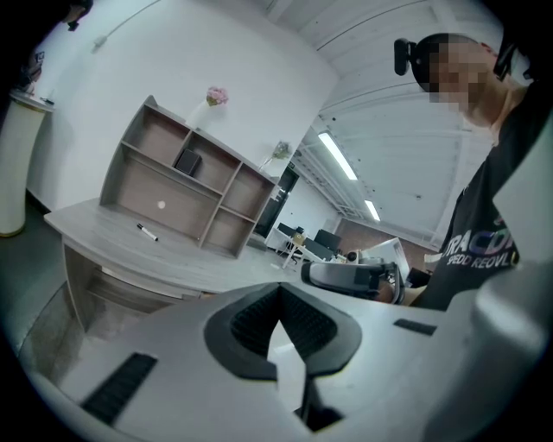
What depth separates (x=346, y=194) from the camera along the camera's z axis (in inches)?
155.18

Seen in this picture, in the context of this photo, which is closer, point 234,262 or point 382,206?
point 234,262

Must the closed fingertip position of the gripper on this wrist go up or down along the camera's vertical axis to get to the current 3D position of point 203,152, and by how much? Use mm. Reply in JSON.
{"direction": "up", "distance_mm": 426}

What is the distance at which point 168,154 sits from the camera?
0.515 m

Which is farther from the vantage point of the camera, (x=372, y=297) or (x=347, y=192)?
(x=347, y=192)

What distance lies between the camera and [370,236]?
4426 mm

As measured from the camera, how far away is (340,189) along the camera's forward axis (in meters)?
3.763

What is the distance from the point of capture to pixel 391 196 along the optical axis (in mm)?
2592

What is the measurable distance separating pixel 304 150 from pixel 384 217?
145.63 inches

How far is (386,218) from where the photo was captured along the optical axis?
3.833 meters

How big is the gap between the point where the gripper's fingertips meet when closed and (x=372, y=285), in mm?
111

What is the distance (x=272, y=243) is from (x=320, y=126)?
10.627 feet

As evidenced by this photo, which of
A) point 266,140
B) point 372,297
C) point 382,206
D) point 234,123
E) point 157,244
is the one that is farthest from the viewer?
point 382,206

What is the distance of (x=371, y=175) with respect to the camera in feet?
7.926

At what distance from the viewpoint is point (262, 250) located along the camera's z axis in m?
3.502

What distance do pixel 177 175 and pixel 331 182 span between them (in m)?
3.815

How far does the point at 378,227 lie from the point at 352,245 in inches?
49.36

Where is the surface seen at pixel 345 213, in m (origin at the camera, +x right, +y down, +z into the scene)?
(2.863, -0.284, 5.086)

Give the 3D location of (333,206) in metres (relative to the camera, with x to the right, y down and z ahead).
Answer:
(2.370, -0.577, 5.215)

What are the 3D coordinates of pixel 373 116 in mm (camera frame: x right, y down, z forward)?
(1262, -1362, 1185)

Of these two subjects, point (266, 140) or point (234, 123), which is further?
point (266, 140)

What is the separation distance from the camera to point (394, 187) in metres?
2.257

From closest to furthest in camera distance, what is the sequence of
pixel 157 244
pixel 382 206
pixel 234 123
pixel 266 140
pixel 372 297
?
pixel 372 297, pixel 157 244, pixel 234 123, pixel 266 140, pixel 382 206

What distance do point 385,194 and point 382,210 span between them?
1.094 m

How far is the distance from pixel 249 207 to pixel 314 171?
342.3 centimetres

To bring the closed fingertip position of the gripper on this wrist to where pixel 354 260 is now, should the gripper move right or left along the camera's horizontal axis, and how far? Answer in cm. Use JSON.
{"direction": "right", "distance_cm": 11.3}

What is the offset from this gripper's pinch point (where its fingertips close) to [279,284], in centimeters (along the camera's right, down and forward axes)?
(-0.6, 0.1, -0.6)
